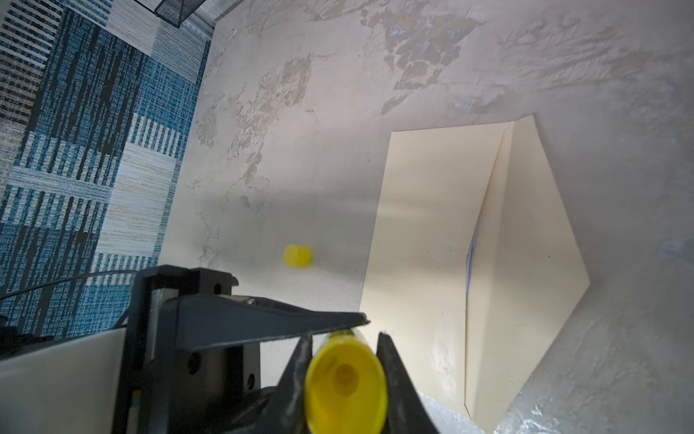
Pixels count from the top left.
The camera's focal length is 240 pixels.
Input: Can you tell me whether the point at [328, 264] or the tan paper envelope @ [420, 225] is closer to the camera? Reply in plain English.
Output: the tan paper envelope @ [420, 225]
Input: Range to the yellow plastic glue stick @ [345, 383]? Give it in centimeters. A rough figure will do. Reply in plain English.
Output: I'd estimate 7 centimeters.
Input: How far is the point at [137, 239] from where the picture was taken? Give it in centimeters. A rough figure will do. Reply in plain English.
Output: Around 62 centimeters.
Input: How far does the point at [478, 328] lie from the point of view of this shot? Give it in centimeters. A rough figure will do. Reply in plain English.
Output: Roughly 19 centimeters.
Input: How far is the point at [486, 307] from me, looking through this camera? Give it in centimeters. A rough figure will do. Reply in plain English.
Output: The depth is 19 centimeters.
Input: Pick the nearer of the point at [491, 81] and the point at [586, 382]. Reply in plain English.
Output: The point at [586, 382] is nearer.
